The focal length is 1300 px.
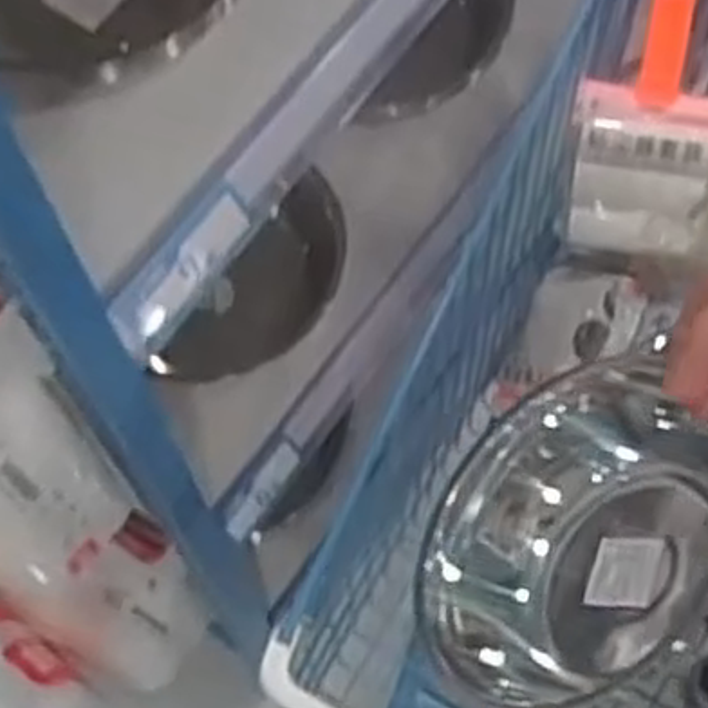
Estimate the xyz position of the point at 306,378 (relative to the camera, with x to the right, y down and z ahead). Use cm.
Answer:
(-3.7, 2.1, 106.8)

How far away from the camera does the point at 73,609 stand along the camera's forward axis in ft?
3.282

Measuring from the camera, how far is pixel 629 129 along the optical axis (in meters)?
0.917

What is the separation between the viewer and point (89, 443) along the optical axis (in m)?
0.757

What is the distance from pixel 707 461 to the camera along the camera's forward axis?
68.1 cm

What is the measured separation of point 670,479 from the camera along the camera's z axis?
68.9cm

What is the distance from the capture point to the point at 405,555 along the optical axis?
3.359ft

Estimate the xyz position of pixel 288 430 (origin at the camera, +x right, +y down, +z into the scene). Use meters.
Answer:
(-0.052, 0.063, 1.060)

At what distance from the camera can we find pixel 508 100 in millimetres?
1139

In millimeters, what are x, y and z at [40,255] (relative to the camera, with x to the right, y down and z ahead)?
(-136, -42, 588)

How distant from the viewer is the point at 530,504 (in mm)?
698

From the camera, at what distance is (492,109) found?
3.730ft
